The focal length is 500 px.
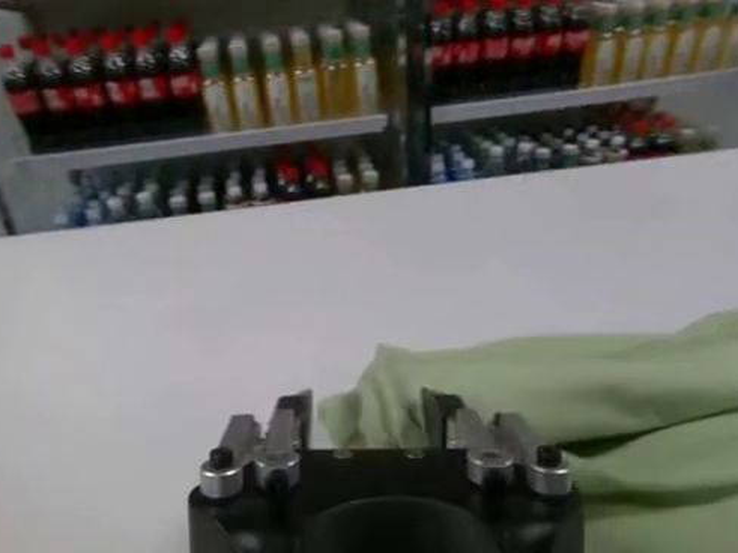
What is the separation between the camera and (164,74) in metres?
1.084

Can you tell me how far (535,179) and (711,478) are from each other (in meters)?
0.403

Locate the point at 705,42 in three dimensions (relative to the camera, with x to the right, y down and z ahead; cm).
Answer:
(86.5, -60.1, 131.1)

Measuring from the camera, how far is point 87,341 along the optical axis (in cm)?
35.4

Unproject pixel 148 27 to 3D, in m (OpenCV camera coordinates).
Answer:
(-0.540, -0.606, 1.167)

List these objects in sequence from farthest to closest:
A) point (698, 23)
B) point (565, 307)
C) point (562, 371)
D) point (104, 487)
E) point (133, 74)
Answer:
point (698, 23) > point (133, 74) > point (565, 307) > point (562, 371) > point (104, 487)

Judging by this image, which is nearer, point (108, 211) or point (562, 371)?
point (562, 371)

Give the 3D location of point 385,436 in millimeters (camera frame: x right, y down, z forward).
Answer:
(9, 88, 272)

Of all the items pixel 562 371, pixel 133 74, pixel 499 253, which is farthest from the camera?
pixel 133 74

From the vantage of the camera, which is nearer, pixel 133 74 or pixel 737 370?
pixel 737 370

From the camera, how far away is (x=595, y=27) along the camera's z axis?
4.101 feet

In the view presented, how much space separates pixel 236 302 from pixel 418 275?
0.494ft

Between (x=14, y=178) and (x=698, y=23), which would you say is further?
(x=698, y=23)

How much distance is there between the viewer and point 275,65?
113.1 centimetres

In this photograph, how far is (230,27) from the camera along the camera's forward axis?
52.54 inches

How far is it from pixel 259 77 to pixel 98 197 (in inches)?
21.96

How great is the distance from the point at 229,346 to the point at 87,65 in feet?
3.316

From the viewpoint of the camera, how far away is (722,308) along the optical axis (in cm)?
35.9

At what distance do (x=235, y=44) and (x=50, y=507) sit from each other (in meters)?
1.098

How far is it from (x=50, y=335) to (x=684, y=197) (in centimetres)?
59.8

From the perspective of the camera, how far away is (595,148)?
137.5 centimetres

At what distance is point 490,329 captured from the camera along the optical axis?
351 mm

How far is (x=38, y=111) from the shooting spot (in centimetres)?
106.1
